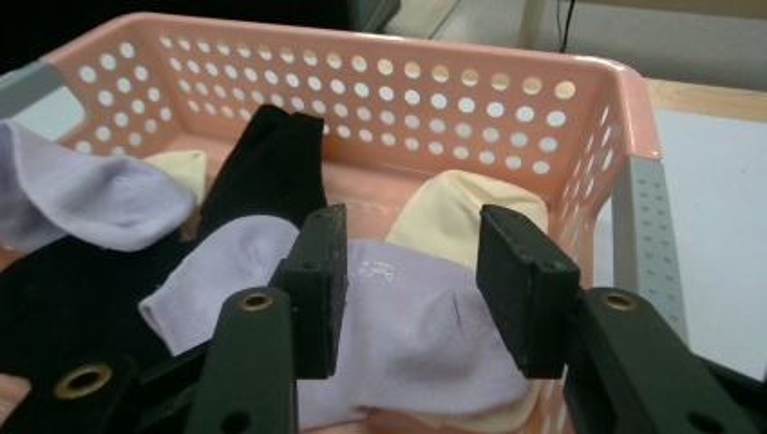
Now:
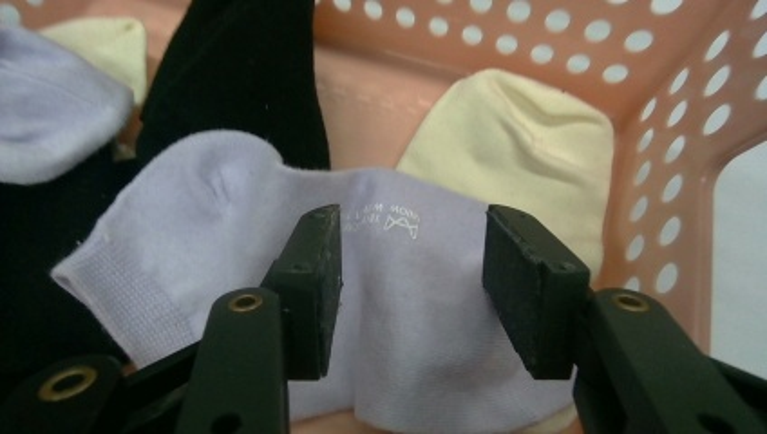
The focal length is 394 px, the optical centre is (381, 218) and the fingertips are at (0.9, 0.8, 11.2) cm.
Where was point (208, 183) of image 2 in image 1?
[246, 251]
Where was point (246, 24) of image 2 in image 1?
[277, 147]
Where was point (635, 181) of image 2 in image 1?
[561, 240]
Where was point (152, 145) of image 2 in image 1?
[209, 227]
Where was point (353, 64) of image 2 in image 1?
[352, 172]
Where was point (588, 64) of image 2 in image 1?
[520, 162]
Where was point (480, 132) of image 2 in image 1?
[444, 213]
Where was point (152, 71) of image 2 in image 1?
[210, 183]
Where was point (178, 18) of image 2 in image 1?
[230, 148]
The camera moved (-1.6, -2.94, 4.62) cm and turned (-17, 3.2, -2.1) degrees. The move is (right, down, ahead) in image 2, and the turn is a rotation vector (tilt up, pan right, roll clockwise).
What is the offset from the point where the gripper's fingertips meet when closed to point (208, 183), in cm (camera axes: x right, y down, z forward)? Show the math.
Match in image 1: (246, 251)
Lens distortion: small
Corrected for the turn = (246, 251) rotated by (17, -3.2, 2.1) degrees = (219, 126)
Shift in y = 126 - 183 = -57 px
Pixels from centre = 126 - 218 = -92 px
Depth = (focal length * move down - pixels from centre * move ahead) / shift = (394 * (-2.94) - (-92) * 4.62) / (-57) = (-1158.36 - (-425.04)) / (-57) = -733.32 / (-57) = 12.9 cm
Right of the camera = (x - centre x) * depth / focal length = (208 - 381) * 12.9 / 394 = -5.7 cm
Down from the camera = (y - centre y) * depth / focal length = (183 - 218) * 12.9 / 394 = -1.1 cm
From the fingertips = (right, down, depth) - fingertips = (-5.7, -1.1, 12.9) - (0.9, 0.8, 11.2) = (-6.6, -1.9, 1.7) cm
Between the fingers? no
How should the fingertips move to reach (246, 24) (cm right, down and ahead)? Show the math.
Match in image 1: (277, 147)
Lens distortion: small, but the parallax is too slight for a reliable depth
Depth by eye ≈ 13.5 cm
Right of the camera = (x - centre x) * depth / focal length = (246 - 381) * 13.5 / 394 = -4.6 cm
Down from the camera = (y - centre y) * depth / focal length = (24 - 218) * 13.5 / 394 = -6.6 cm
From the fingertips = (right, down, depth) - fingertips = (-4.6, -6.6, 13.5) - (0.9, 0.8, 11.2) = (-5.5, -7.4, 2.3) cm
Between the fingers? no
